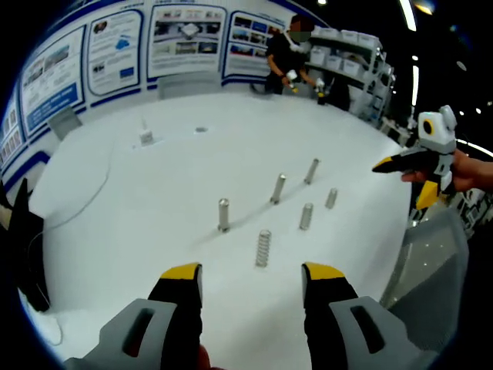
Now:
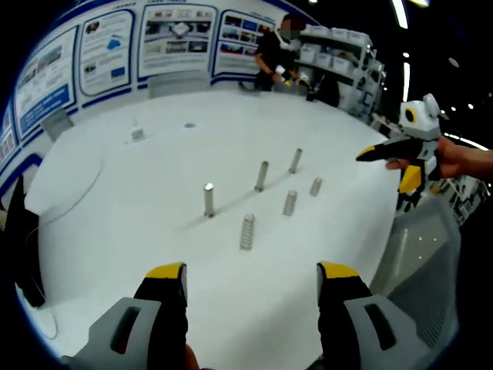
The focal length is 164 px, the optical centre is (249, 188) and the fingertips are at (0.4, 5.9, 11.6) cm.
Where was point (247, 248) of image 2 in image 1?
[263, 265]
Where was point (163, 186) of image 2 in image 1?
[174, 195]
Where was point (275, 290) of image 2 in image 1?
[290, 307]
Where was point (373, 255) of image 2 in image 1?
[385, 268]
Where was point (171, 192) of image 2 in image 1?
[182, 202]
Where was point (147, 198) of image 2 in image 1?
[157, 208]
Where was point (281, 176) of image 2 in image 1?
[296, 187]
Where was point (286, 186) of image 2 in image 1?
[302, 198]
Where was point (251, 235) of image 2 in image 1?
[267, 251]
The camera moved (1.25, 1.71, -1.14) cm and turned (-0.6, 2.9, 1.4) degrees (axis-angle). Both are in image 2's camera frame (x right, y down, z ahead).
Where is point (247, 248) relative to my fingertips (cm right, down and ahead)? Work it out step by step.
Match in image 1: (263, 265)
Lens distortion: too large to triangulate
Estimated depth: about 20.8 cm
Right of the camera: about -0.2 cm
Down from the camera: about 8.0 cm
Offset = (right, down, depth) - fingertips = (-0.2, 8.0, 20.8) - (0.4, 5.9, 11.6) = (-0.6, 2.1, 9.2) cm
Between the fingers? no
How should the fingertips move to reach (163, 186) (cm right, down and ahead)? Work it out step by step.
Match in image 1: (174, 195)
Lens distortion: small
With the camera's turn undone = (174, 195) rotated by (0.6, -2.9, -1.4) degrees = (164, 195)
Parallax in y = 195 - 186 = 9 px, too small to triangulate
Estimated depth: about 26.6 cm
Right of the camera: about -15.3 cm
Down from the camera: about -0.4 cm
Offset = (right, down, depth) - fingertips = (-15.3, -0.4, 26.6) - (0.4, 5.9, 11.6) = (-15.7, -6.3, 15.0) cm
Between the fingers? no
